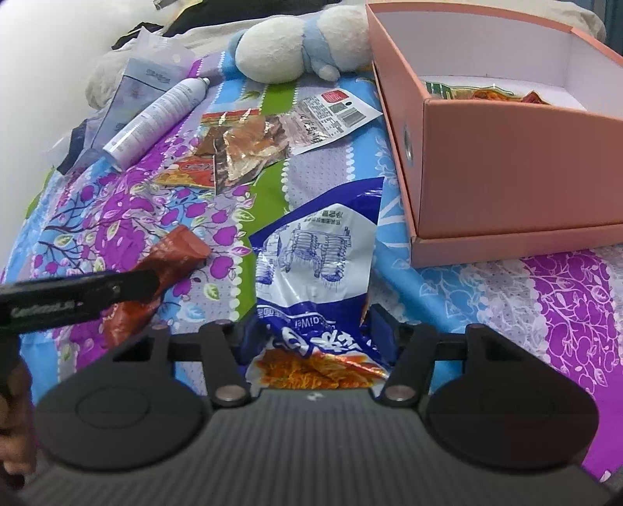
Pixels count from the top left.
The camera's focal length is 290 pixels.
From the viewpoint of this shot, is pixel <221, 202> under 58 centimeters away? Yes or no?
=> yes
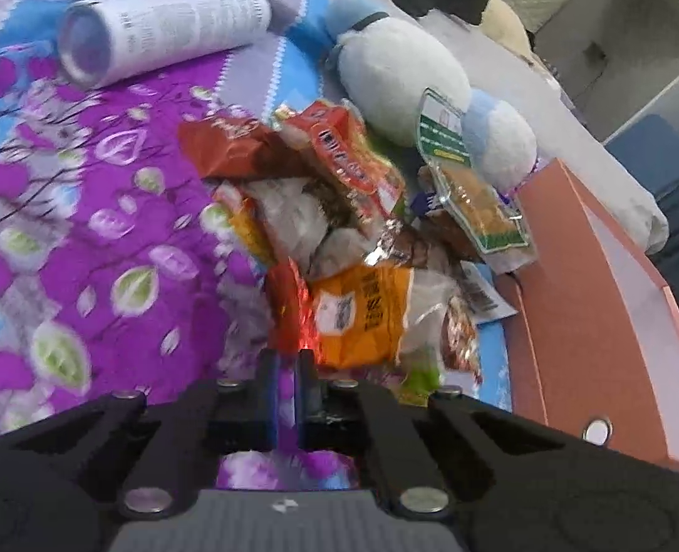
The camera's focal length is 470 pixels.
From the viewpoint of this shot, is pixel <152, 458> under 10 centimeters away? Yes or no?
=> yes
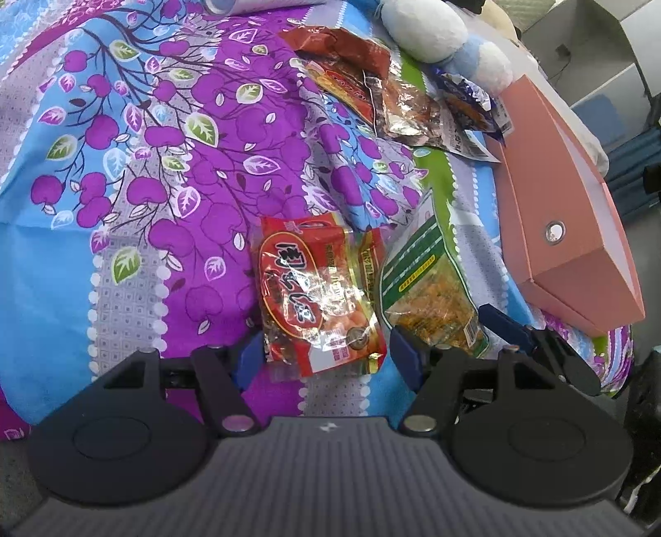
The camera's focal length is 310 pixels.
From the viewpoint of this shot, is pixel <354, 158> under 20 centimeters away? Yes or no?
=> no
